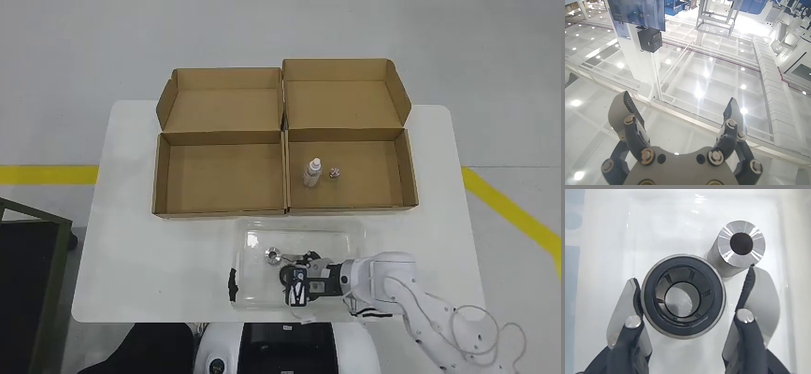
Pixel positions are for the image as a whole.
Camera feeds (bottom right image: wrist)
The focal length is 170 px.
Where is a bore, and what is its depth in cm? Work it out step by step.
Pixel: (738, 248)
Opposite edges: (729, 243), (753, 243)
Apparent span = 753 − 729 = 24 px
True span ≈ 1.8 cm
Distance from the camera = focal length × true span / apparent span = 170 × 1.8 / 24 = 12.8 cm
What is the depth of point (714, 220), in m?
0.186
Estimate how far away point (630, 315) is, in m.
0.091
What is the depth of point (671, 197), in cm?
18.6
